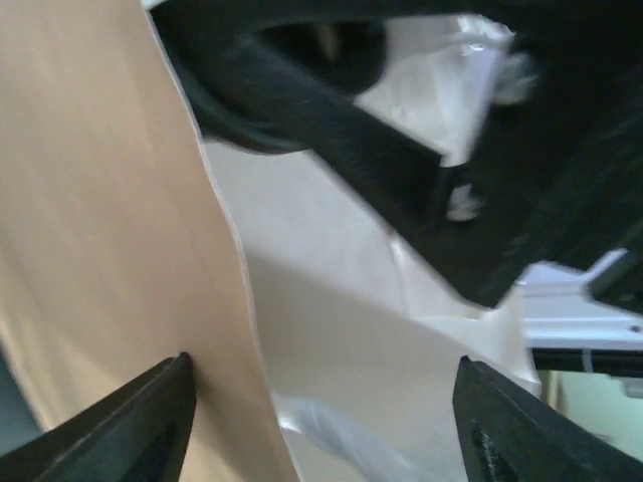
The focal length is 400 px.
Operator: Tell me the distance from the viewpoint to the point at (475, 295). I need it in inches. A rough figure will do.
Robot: Close to 3 in.
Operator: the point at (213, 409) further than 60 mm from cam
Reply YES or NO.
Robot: YES.
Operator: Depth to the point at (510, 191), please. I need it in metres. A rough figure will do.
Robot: Depth: 0.06 m.
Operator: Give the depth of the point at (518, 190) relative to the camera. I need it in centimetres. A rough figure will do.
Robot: Maybe 6 cm.
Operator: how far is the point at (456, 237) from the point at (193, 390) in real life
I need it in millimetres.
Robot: Around 71 mm, point to point.
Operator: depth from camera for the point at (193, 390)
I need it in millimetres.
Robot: The point at (193, 390) sits about 95 mm away.
